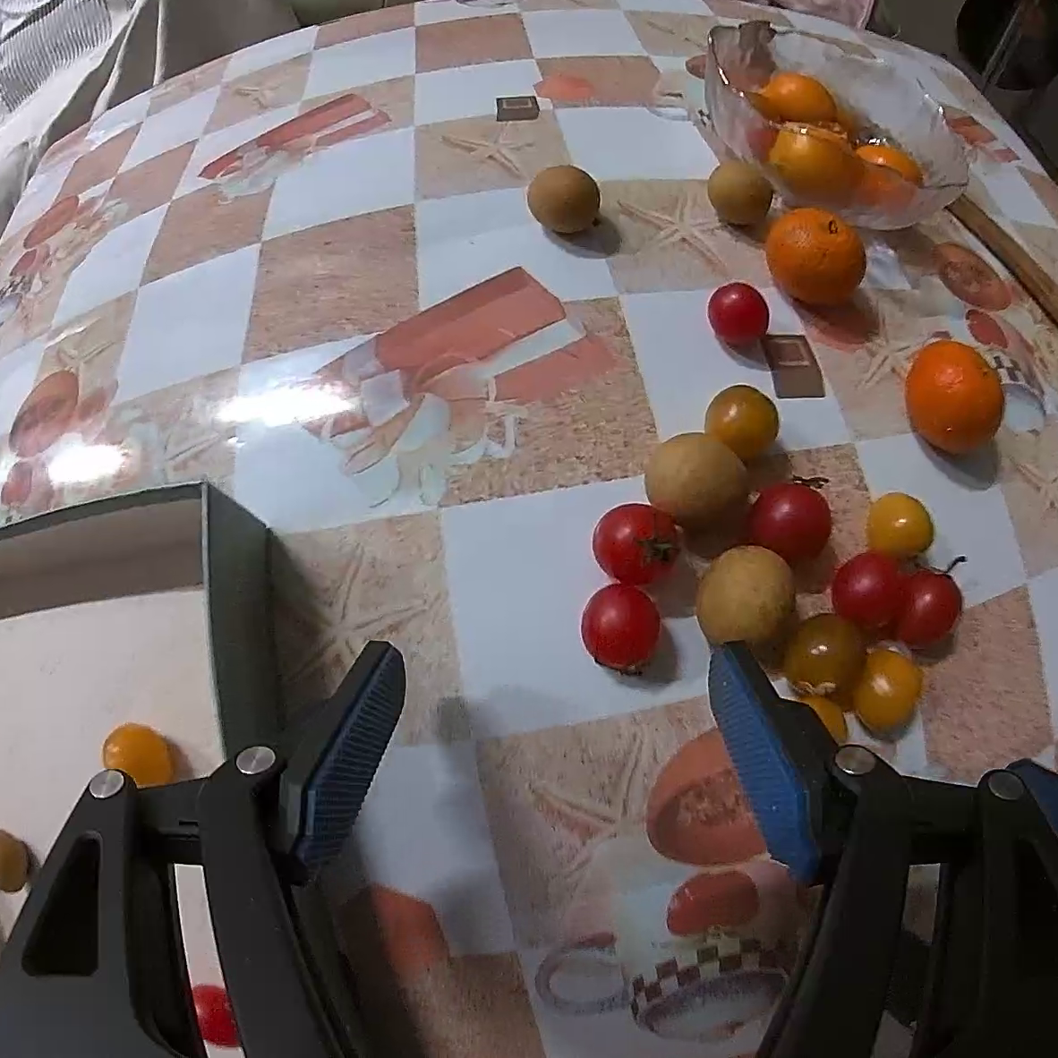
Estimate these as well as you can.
**Determine the physical width of the red cherry tomato seen at (633, 542).**
The red cherry tomato seen at (633, 542) is approximately 21 millimetres in width.

**How far does the red cherry tomato seen at (633, 542) lie from the point of view of this shot?**
In camera coordinates, the red cherry tomato seen at (633, 542) has a depth of 128 millimetres.

**Distance, the brown fruit seen at (563, 199) to the yellow tomato seen at (897, 526)?**
A straight line from the brown fruit seen at (563, 199) to the yellow tomato seen at (897, 526) would be 146 millimetres long.

